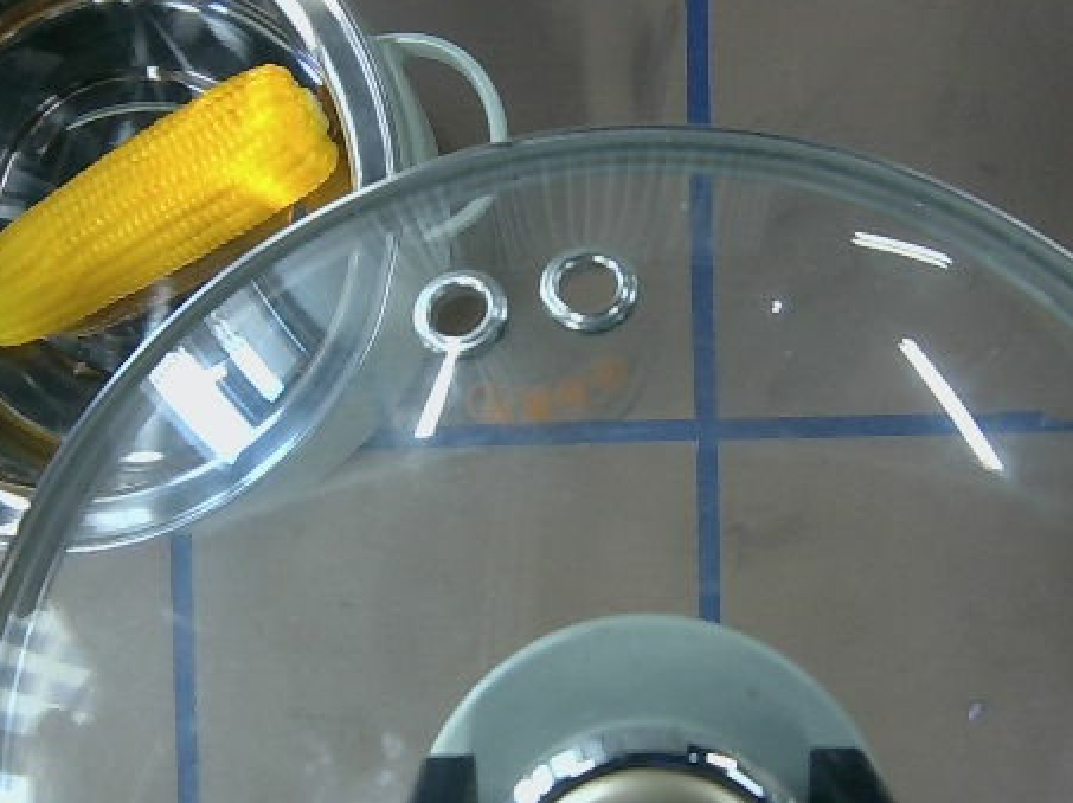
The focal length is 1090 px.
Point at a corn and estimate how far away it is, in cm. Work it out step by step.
Position in the image: (238, 152)
Opposite edges: (84, 171), (152, 282)
Size in pixels = √((152 − 84)² + (282 − 171)²) = 130 px
Real size ≈ 4.7 cm
Depth = focal length × real size / size in pixels = 1090 × 4.7 / 130 = 39.4 cm
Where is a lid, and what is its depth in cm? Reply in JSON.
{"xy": [1069, 560], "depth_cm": 46.1}
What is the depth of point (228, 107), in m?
0.398
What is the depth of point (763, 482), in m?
0.485
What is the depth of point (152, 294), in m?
0.432
